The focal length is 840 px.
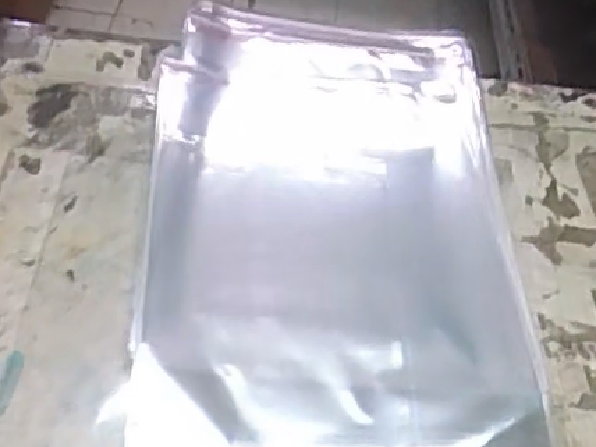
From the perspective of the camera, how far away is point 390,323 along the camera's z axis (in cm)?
69.6

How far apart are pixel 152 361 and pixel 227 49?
361mm

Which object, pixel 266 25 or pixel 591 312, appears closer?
pixel 591 312

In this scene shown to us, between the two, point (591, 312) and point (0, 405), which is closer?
point (0, 405)

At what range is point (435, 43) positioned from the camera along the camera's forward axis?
0.899m

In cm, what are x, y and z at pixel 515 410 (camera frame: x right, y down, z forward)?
(15.9, 13.7, 63.1)

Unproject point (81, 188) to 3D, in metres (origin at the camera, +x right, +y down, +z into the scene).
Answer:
(-0.189, -0.030, 0.719)

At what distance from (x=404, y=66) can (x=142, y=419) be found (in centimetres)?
47.9

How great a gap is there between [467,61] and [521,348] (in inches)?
13.49

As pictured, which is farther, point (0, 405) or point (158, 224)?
point (158, 224)

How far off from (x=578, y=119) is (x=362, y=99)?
0.736 ft

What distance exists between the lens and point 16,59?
2.618 feet

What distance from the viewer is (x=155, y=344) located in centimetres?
62.1

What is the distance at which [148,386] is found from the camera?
0.598 meters

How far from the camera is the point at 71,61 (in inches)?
32.37

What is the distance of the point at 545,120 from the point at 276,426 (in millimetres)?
463

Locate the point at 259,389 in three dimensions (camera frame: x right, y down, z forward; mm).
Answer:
(-28, 121, 613)

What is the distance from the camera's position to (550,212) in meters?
0.785

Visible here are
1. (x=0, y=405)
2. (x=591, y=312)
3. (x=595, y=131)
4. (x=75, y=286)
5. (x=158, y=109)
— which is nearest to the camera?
(x=0, y=405)

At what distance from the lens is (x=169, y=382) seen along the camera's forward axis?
60.3 centimetres

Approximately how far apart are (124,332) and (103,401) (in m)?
0.060

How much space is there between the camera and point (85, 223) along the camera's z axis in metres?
0.692

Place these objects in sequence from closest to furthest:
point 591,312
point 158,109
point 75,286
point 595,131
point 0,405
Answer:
1. point 0,405
2. point 75,286
3. point 591,312
4. point 158,109
5. point 595,131
